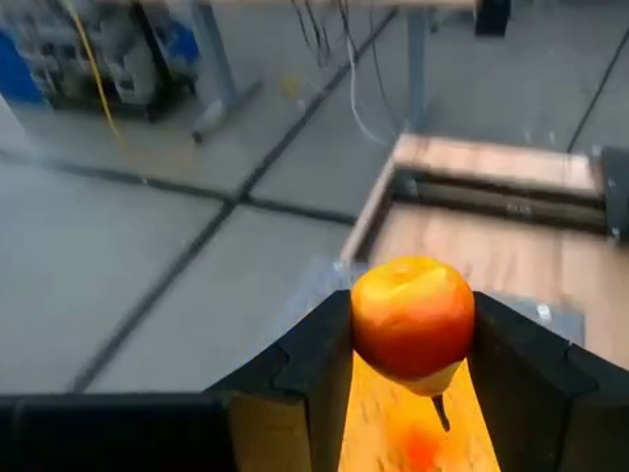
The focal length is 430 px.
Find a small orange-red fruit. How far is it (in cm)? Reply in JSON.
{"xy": [410, 319], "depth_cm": 8.6}
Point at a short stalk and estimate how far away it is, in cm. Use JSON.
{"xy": [440, 413], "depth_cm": 24.1}
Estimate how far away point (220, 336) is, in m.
1.496
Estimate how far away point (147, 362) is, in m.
1.440
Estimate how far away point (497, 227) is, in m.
0.606
